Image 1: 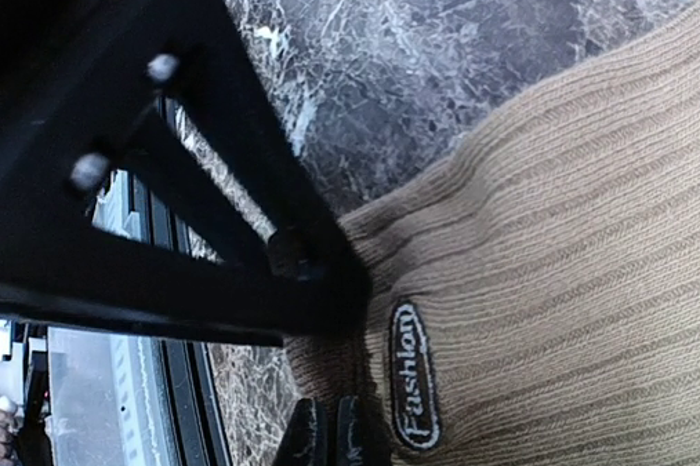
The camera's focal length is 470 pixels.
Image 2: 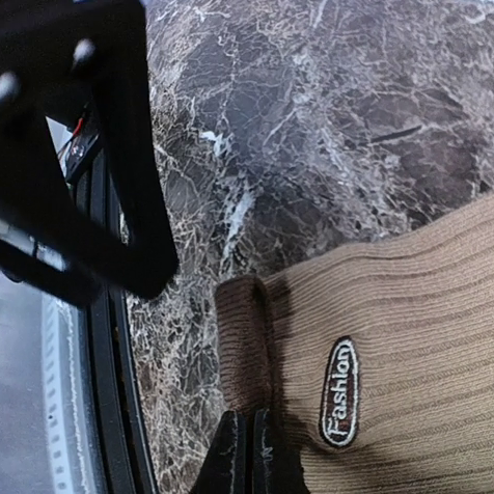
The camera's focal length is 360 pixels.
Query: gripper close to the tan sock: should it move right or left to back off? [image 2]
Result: left
